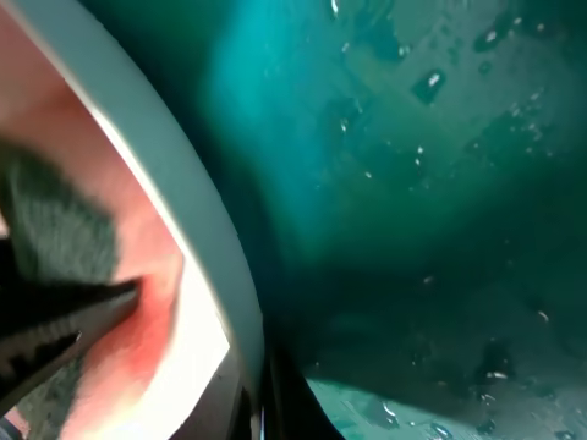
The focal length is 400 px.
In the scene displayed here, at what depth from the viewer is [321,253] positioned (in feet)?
0.242

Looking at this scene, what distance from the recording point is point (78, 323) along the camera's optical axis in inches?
3.12

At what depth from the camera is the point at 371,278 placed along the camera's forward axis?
0.071 m

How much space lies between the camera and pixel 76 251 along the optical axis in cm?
8.3

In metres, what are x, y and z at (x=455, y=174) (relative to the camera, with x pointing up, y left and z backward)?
(0.006, -0.022, -0.057)

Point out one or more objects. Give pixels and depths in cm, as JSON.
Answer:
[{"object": "wet tray floor", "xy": [444, 183], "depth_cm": 5.8}]

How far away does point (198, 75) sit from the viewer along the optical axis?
68 mm

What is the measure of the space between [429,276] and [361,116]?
0.092 feet

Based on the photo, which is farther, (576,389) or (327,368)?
(327,368)

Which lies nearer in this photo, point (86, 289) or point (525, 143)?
point (525, 143)

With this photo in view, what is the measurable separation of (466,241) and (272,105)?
0.118ft

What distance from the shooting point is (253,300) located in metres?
0.079

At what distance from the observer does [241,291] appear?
77 millimetres

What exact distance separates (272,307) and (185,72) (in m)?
0.051

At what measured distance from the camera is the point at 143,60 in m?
0.071

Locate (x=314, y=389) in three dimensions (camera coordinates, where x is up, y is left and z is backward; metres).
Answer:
(-0.039, -0.005, -0.093)
